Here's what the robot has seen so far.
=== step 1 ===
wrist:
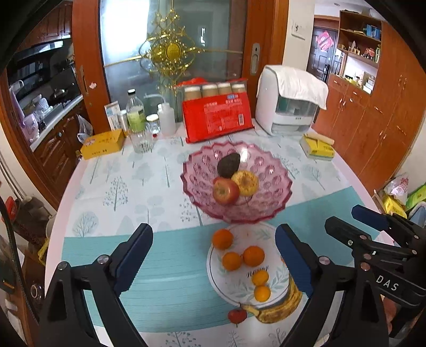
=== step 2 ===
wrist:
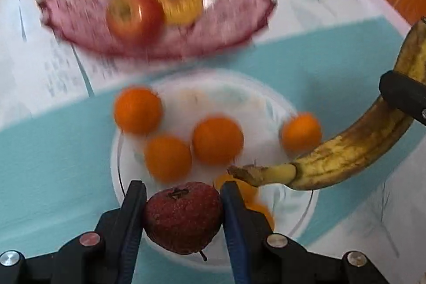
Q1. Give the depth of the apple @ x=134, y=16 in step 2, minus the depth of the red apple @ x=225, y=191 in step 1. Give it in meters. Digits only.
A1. -0.108

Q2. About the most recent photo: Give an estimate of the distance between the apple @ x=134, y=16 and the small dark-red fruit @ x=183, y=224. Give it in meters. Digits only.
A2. 0.221

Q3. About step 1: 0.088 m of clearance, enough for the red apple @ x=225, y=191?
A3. Yes

